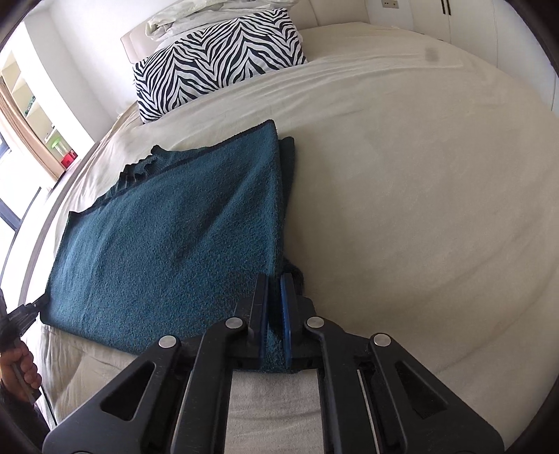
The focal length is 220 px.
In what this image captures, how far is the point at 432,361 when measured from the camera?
0.08 meters

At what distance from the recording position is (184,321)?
13.3 centimetres

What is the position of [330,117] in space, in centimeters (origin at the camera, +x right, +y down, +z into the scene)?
(7.2, -13.4, 24.4)

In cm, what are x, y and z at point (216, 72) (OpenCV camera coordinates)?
(-16.5, -43.4, 49.8)

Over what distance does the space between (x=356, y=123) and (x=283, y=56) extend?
0.41 metres

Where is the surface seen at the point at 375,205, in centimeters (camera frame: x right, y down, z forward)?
(7.9, -1.3, 15.4)

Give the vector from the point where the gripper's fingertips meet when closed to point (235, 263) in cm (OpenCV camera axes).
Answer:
(-2.8, -0.8, 1.8)

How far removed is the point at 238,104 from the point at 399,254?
37.6cm

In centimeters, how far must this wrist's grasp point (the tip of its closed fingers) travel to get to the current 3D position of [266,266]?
1.3

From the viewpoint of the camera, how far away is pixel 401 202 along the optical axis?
0.15m

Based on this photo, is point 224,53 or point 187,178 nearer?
point 187,178

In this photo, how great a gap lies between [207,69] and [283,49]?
227 millimetres

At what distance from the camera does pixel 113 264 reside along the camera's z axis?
0.19m

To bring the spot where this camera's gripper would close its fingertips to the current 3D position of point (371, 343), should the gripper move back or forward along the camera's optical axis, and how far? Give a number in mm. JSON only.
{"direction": "back", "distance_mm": 65}

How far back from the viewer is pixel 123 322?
0.481 feet

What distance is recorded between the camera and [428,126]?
0.18 m

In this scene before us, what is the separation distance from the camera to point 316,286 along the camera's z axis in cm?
13.3

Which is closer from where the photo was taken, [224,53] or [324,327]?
[324,327]

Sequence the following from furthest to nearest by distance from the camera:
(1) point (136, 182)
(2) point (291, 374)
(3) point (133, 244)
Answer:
(1) point (136, 182), (3) point (133, 244), (2) point (291, 374)

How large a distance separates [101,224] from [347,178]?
0.34 meters

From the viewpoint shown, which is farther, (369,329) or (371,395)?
(369,329)

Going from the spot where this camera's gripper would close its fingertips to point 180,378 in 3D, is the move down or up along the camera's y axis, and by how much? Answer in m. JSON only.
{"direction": "down", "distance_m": 0.019}

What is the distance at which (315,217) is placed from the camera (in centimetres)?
16.5

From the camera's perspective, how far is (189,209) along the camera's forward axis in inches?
7.71

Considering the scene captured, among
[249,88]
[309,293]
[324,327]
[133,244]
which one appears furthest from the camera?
[249,88]

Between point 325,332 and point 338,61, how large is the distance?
541 millimetres

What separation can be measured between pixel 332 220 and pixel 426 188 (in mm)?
88
